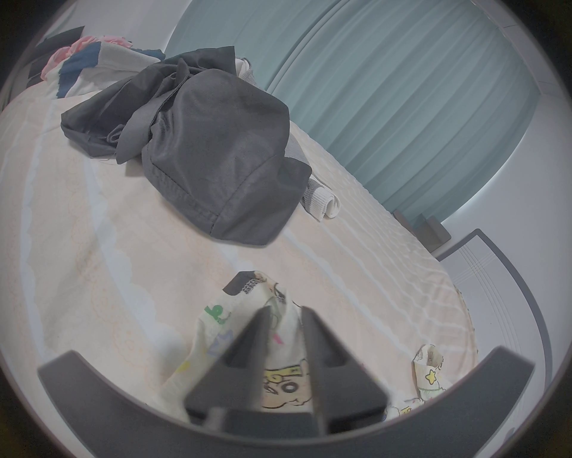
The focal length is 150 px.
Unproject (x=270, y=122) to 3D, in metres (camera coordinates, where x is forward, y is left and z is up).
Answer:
(0.130, 0.015, 0.102)

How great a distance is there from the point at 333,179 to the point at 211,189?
44.8cm

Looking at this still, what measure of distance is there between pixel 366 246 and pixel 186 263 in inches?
12.38

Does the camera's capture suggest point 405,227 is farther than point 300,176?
Yes

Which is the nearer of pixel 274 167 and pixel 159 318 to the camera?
pixel 159 318

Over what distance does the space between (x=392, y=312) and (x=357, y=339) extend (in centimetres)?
12.0

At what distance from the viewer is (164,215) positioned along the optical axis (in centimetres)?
10.5

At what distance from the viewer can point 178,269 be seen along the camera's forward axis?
0.297 ft

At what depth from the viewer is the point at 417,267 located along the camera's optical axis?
0.440m

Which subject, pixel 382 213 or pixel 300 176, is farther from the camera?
pixel 382 213

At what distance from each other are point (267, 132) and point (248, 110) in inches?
1.05

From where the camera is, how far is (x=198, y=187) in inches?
3.95

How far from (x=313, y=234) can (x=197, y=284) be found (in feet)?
0.514

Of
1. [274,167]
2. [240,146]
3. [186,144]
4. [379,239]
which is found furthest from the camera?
[379,239]

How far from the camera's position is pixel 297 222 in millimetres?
207

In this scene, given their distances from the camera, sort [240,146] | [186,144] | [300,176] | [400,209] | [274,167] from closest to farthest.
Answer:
[186,144], [240,146], [274,167], [300,176], [400,209]

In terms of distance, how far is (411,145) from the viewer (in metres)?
0.816

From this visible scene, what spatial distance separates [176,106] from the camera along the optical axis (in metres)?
0.078

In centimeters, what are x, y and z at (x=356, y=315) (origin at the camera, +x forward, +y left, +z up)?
(15.9, -8.4, -10.3)

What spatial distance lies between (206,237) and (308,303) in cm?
10.8

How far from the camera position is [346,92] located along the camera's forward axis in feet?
2.585

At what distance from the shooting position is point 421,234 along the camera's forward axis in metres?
1.022

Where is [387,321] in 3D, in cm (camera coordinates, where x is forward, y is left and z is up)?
(18.4, -15.3, -13.9)
